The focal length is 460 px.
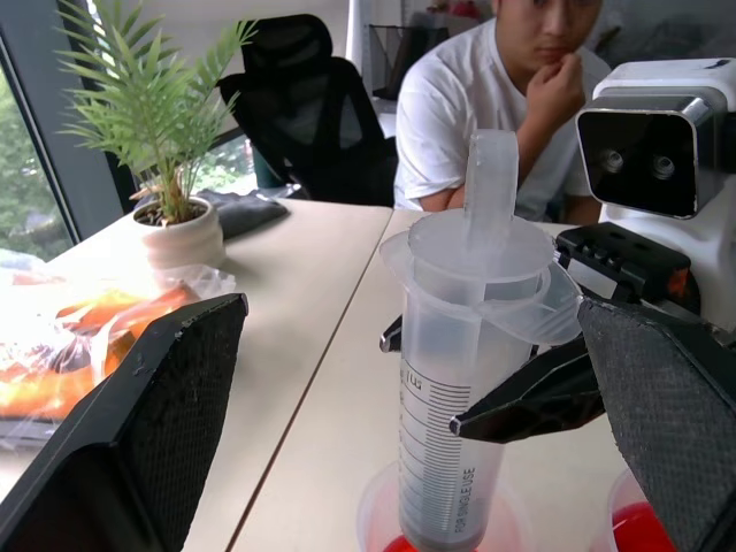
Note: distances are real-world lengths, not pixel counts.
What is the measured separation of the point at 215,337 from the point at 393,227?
0.57m

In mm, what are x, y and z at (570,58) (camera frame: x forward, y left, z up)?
(724, -326, 356)

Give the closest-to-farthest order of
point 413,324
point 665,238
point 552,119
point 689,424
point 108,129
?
point 689,424
point 413,324
point 665,238
point 108,129
point 552,119

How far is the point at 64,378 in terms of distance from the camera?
0.32 m

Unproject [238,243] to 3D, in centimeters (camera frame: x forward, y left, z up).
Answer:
(59.6, 17.0, 4.6)

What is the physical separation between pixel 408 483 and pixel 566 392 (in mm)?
76

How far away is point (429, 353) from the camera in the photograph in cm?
13.2

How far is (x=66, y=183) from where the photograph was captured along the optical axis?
948mm

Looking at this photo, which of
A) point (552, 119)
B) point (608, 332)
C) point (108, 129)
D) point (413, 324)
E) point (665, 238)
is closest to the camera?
point (608, 332)

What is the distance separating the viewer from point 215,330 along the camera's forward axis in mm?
86

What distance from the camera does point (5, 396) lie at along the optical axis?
1.025 feet

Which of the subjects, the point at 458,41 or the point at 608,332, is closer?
the point at 608,332

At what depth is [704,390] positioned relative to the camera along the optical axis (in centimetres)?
6.3

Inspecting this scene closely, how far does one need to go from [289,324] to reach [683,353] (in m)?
0.40

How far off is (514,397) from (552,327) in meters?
0.02

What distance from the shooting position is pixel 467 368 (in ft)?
0.42

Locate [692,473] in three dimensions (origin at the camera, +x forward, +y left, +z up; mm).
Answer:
(65, -47, -29)

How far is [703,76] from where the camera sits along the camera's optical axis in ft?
0.43

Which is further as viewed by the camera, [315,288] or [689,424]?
[315,288]

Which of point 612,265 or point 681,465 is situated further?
point 612,265

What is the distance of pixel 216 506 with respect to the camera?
0.28 meters

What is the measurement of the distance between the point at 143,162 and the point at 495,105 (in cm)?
65.3

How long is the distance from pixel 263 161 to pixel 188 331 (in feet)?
4.35
